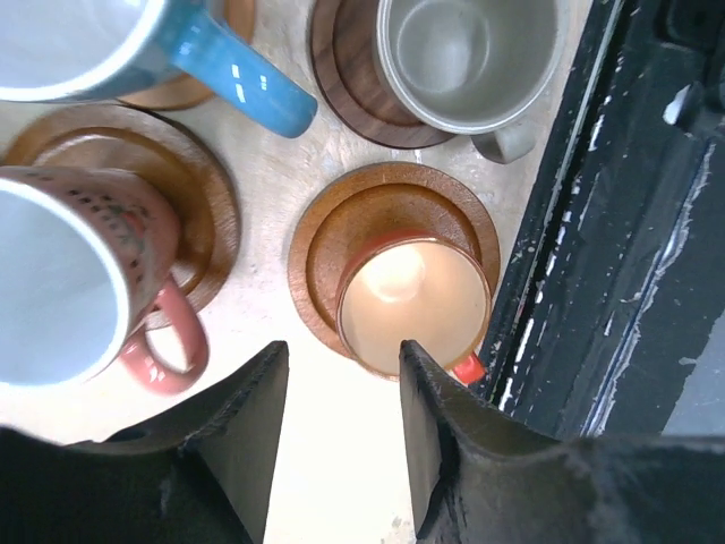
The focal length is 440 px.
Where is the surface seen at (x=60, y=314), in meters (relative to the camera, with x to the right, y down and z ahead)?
(-0.119, 0.015, 0.168)

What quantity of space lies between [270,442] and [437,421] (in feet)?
0.18

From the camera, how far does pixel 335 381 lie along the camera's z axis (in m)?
0.26

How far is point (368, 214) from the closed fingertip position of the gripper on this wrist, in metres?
0.09

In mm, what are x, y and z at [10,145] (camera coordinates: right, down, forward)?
(-158, -57, 193)

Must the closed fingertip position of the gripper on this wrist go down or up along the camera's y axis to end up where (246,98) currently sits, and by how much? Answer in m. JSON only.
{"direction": "up", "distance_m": 0.072}

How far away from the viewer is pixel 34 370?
0.469 ft

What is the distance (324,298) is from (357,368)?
2.09 inches

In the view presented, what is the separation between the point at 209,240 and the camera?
21.4 cm

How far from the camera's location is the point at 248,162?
212 millimetres

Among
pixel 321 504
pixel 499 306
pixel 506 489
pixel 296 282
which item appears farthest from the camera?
pixel 321 504

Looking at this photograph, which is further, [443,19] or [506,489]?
[443,19]

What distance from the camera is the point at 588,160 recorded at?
0.732 feet

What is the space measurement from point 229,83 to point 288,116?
0.056ft

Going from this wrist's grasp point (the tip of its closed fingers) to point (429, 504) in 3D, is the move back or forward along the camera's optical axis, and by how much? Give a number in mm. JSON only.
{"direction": "back", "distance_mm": 59}

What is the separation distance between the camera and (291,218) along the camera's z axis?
223 mm

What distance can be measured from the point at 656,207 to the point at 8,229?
0.29 metres

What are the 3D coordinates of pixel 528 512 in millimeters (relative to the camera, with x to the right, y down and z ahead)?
(17, 25, 47)

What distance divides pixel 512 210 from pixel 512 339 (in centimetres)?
7.7

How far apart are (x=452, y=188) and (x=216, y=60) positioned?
0.13m

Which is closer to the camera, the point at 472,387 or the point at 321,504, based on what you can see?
the point at 472,387

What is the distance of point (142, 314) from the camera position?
0.478 ft

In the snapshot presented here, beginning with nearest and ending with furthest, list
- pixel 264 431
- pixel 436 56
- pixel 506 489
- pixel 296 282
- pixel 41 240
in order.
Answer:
pixel 506 489, pixel 264 431, pixel 41 240, pixel 436 56, pixel 296 282

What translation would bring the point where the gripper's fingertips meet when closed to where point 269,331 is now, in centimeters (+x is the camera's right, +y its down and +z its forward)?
(-4.6, 0.6, 9.5)

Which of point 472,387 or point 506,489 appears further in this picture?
point 472,387

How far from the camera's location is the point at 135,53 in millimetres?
98

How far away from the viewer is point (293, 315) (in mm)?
241
